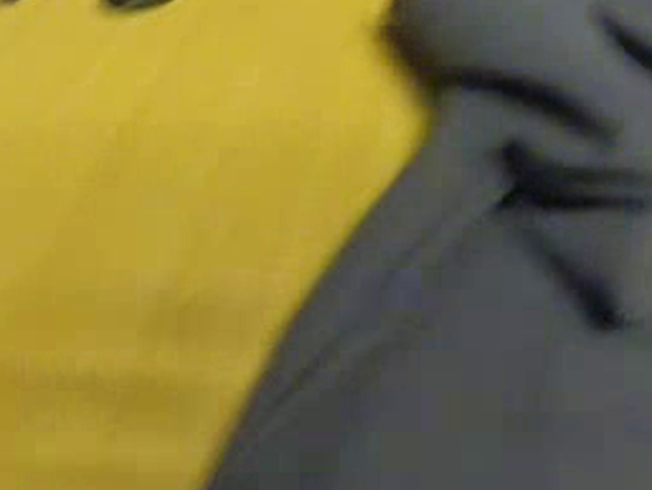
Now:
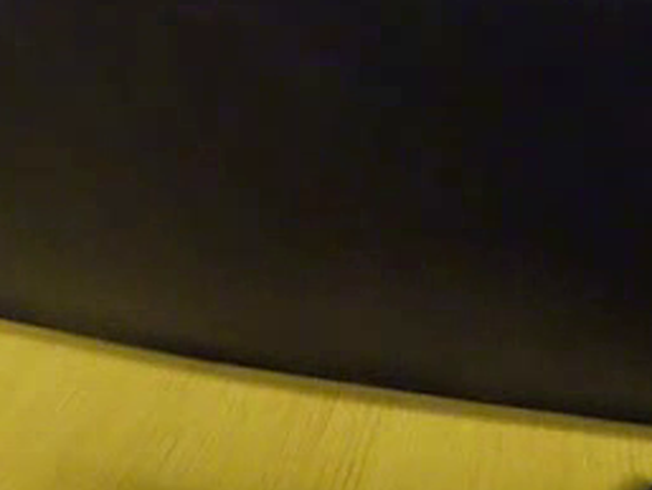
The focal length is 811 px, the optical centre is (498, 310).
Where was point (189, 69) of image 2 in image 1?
out of view
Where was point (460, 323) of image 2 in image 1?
out of view
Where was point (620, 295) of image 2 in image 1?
out of view
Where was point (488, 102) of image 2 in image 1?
out of view
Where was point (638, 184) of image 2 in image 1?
out of view
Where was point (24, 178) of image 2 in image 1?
out of view
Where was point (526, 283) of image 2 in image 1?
out of view
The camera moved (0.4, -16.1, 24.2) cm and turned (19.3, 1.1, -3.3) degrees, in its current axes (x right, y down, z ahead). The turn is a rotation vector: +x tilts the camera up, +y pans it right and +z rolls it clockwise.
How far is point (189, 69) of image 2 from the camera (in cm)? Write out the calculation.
Same point in image 1: out of view, so can't triangulate
Estimated depth ≈ 22.2 cm
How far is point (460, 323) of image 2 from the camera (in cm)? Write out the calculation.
Same point in image 1: out of view, so can't triangulate
Estimated depth ≈ 30.5 cm
